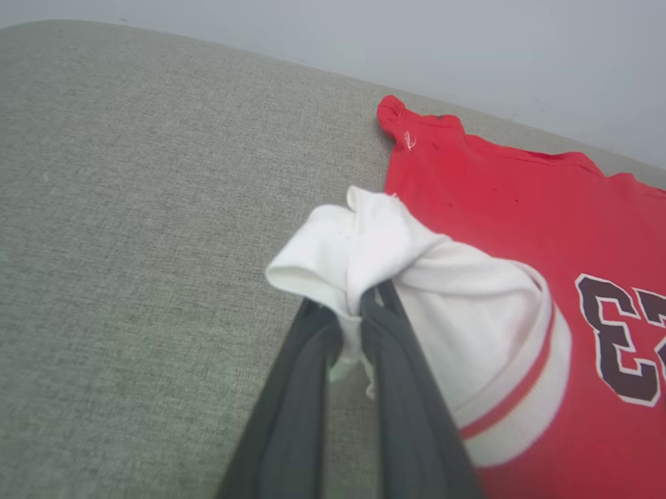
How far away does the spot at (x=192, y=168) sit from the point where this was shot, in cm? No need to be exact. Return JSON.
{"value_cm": 22}
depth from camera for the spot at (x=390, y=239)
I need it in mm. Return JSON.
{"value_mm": 86}
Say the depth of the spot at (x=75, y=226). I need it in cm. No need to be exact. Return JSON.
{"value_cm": 18}
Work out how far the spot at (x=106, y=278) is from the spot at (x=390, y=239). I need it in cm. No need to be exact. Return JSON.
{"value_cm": 15}
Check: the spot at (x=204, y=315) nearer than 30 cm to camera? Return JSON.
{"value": true}
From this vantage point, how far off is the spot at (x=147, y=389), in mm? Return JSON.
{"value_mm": 145}
